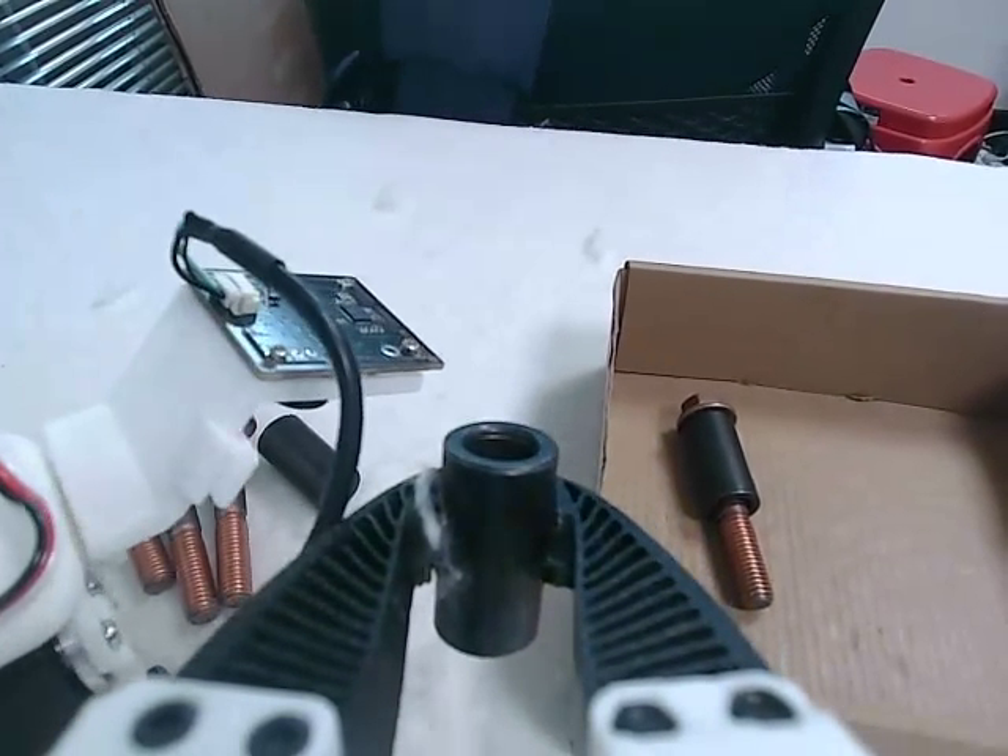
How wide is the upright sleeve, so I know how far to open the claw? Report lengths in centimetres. 2.1 cm
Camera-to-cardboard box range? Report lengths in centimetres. 30.3 cm
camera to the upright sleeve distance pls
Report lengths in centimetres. 11.2 cm
